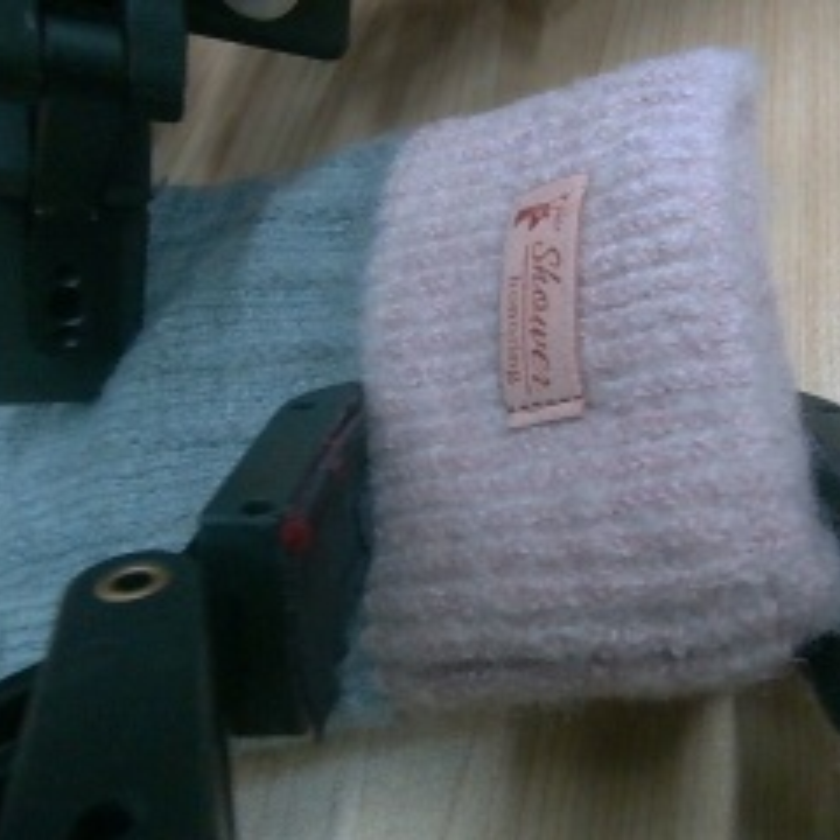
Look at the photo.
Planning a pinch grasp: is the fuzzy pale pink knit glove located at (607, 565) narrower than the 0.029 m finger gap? Nope.
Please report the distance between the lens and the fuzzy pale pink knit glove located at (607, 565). 3.0 in.
